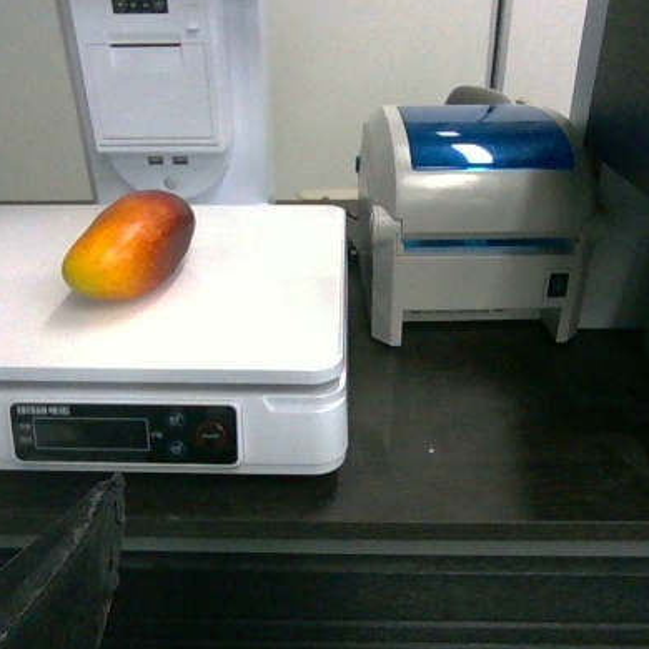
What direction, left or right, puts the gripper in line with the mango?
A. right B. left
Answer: B
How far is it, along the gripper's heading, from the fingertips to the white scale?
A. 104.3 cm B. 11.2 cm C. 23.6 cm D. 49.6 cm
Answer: C
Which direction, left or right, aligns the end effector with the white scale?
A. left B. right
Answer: A
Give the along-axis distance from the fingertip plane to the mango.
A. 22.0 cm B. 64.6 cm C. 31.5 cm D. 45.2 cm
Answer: C
